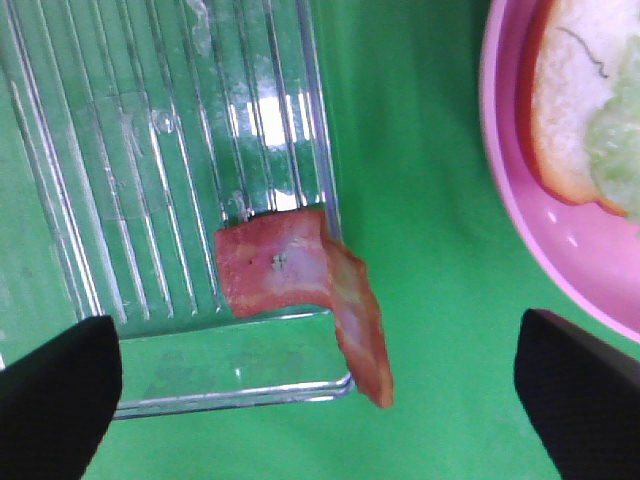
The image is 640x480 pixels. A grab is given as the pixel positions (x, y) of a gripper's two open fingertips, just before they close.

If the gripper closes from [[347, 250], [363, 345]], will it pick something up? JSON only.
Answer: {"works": false, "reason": "too_narrow"}

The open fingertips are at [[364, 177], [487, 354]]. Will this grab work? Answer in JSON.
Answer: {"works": false, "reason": "slips"}

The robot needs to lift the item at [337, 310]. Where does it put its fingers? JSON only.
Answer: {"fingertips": [[297, 305], [414, 294]]}

